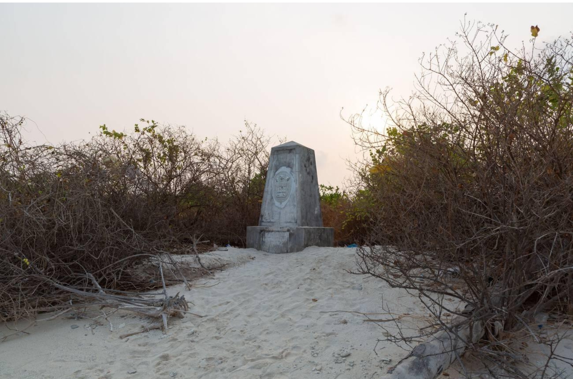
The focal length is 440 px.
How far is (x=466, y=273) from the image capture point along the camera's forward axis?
370 centimetres

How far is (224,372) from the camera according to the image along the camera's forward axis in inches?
163

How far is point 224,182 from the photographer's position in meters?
11.4

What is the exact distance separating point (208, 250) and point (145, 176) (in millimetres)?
2301

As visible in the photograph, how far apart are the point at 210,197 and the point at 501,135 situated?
8284 millimetres

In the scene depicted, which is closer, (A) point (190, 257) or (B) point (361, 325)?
(B) point (361, 325)

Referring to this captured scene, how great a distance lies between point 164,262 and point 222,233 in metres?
3.91

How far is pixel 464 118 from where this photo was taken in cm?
448

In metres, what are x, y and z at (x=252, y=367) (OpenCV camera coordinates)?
(-0.33, 1.68, 4.19)

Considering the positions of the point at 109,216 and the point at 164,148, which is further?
the point at 164,148

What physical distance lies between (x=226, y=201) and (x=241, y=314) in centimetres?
589

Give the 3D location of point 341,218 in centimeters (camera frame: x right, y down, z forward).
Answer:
(145, 77, 1164)

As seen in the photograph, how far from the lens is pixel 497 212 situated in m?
4.13

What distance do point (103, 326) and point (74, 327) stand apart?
0.34 meters

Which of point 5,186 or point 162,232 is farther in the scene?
point 162,232

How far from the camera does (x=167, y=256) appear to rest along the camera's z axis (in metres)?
7.32

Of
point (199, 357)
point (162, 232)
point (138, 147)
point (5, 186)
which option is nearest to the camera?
point (199, 357)

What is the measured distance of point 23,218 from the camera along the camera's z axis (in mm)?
5547

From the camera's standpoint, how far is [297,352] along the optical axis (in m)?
4.41

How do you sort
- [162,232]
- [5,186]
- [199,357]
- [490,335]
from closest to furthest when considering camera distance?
1. [490,335]
2. [199,357]
3. [5,186]
4. [162,232]

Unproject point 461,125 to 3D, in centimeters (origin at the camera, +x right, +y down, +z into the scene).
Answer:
(168, -61, 425)

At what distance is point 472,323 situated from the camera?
3482 millimetres

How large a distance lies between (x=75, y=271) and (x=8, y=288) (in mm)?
888
